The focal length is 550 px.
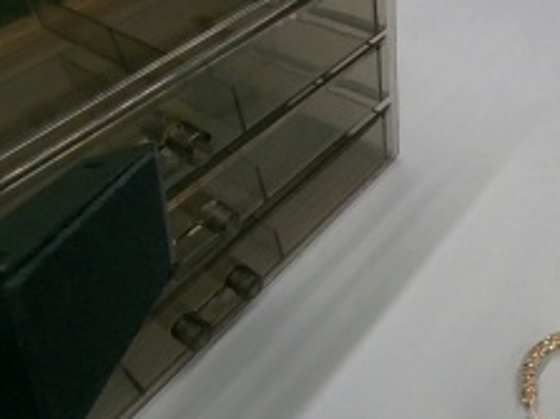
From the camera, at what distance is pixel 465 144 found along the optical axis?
0.27m

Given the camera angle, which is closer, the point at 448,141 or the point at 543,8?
the point at 448,141

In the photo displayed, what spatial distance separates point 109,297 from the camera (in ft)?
0.26

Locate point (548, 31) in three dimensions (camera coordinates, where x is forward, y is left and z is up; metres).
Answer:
(0.325, -0.173, 0.115)

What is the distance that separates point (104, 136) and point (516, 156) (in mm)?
193

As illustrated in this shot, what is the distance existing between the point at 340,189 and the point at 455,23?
0.18 meters

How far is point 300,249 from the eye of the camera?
0.24 metres

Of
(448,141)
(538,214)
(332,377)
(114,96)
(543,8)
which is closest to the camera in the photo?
(114,96)

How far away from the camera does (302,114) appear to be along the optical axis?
0.20 meters

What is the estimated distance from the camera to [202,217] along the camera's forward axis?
0.18 meters

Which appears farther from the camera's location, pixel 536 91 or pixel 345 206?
pixel 536 91

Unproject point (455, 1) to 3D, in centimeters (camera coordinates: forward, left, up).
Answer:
(36.9, -12.5, 14.9)

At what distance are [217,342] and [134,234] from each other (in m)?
0.14

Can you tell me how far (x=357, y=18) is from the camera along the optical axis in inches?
7.81

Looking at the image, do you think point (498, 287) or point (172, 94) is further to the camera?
point (498, 287)

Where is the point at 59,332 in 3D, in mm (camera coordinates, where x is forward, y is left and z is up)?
(69, 25, -14)

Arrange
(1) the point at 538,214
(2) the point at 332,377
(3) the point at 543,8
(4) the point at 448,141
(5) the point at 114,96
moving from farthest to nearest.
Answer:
1. (3) the point at 543,8
2. (4) the point at 448,141
3. (1) the point at 538,214
4. (2) the point at 332,377
5. (5) the point at 114,96

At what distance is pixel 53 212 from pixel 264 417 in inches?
5.42

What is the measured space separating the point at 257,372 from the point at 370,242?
0.07 metres

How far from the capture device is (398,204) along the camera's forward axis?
0.810 ft

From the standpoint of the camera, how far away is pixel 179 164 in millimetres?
158

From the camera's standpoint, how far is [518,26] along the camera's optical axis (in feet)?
1.10
